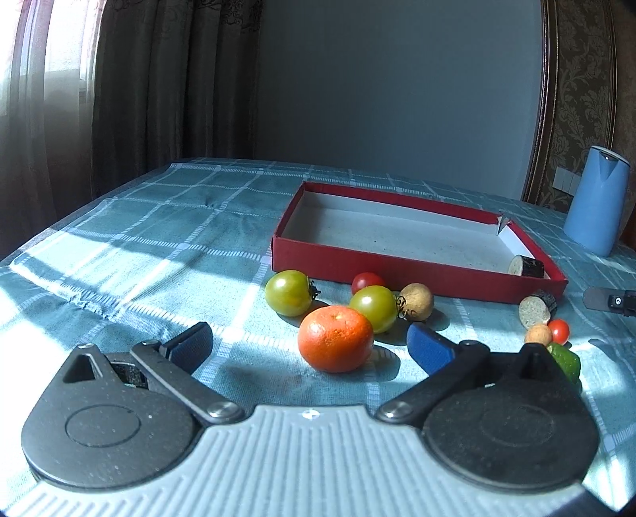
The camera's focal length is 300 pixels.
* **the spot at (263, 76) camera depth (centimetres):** 119
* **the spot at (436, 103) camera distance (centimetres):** 102
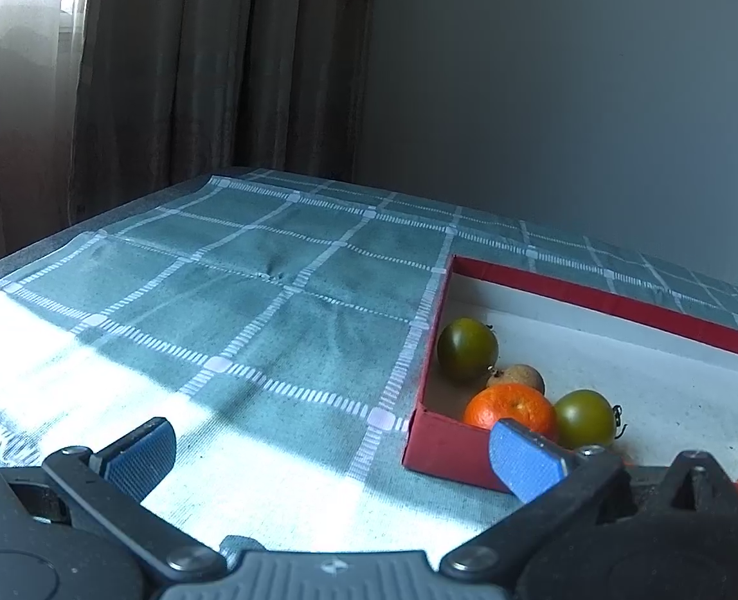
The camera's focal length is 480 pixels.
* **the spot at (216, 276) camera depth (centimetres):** 33
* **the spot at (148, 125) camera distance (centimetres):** 75
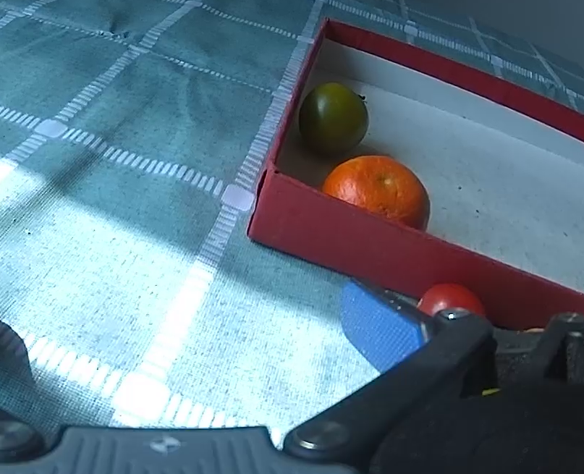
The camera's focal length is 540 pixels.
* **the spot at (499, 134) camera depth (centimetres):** 35
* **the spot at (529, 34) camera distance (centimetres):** 107
